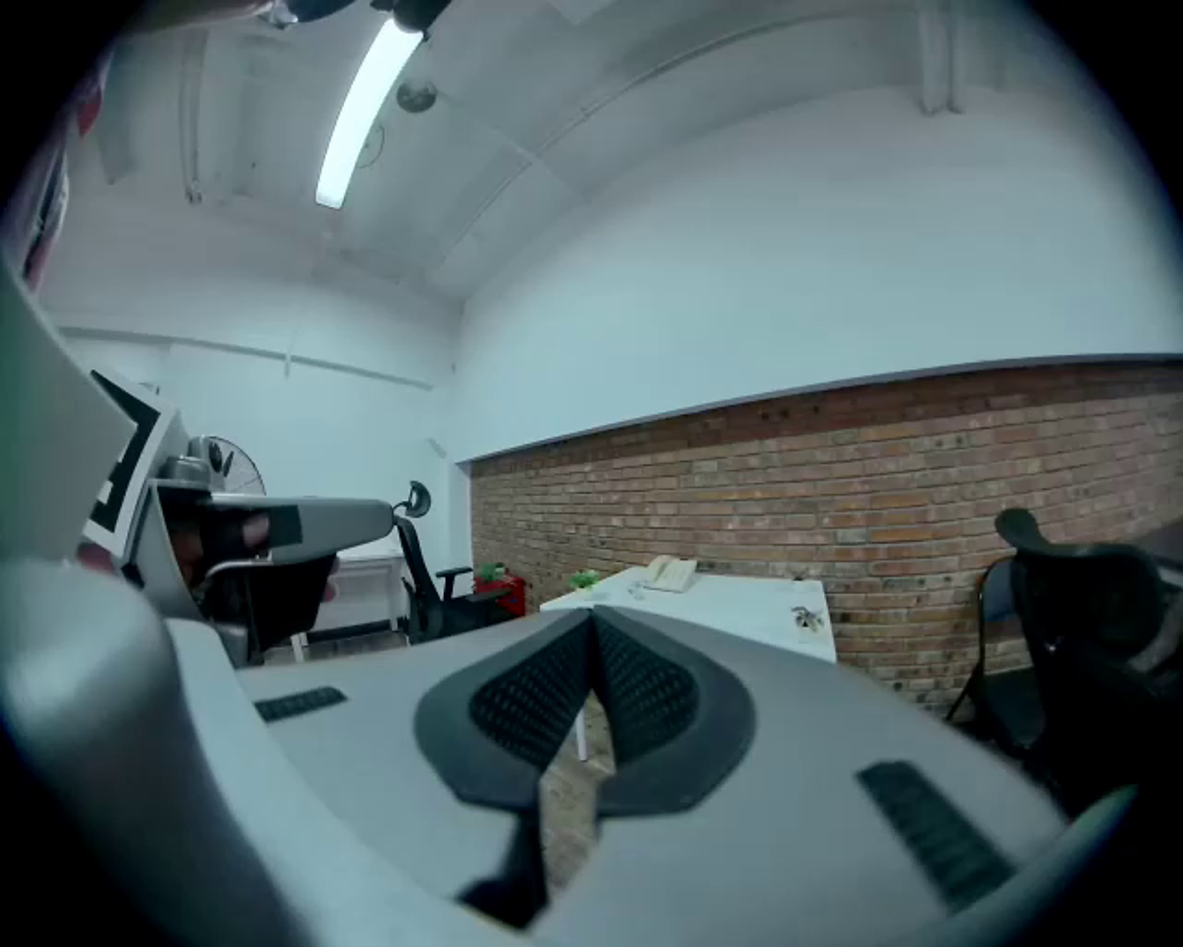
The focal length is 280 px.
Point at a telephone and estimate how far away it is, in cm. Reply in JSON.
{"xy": [668, 574], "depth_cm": 99.0}
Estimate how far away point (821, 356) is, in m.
0.720
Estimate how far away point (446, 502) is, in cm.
228.6
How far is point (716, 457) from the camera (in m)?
1.085
